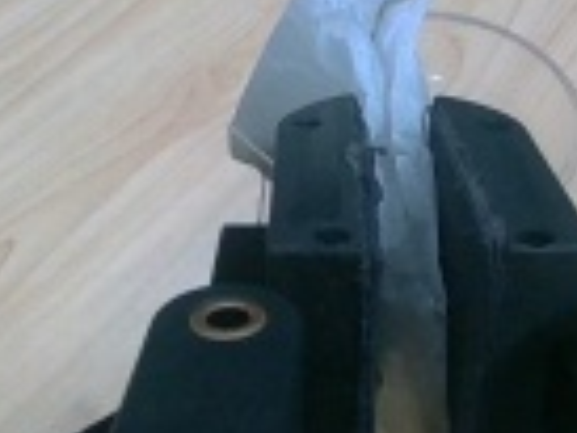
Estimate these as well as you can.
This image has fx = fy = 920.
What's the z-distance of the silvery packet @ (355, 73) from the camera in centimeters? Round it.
12 cm.
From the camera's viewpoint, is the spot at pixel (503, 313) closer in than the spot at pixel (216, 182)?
Yes.
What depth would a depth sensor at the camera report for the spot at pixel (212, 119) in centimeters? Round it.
35 cm.
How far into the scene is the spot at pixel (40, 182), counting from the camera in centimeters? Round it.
33 cm.
